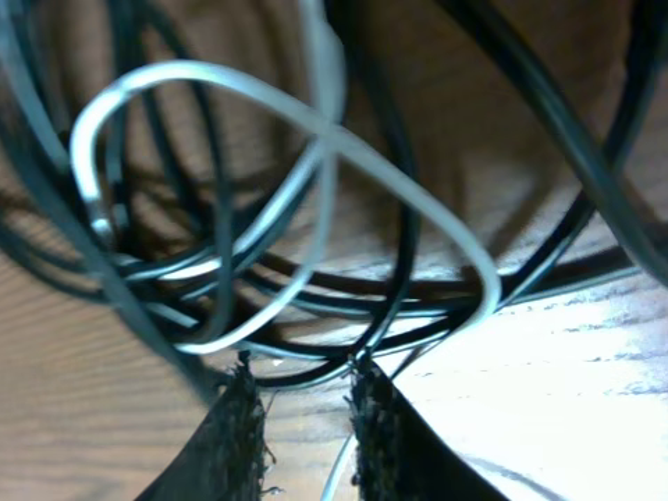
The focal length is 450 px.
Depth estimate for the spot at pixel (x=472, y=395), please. 132 mm
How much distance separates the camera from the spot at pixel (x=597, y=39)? 94 mm
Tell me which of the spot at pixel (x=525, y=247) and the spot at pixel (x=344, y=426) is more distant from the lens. the spot at pixel (x=344, y=426)
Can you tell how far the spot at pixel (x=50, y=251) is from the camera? 155 mm
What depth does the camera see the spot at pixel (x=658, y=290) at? 109 mm
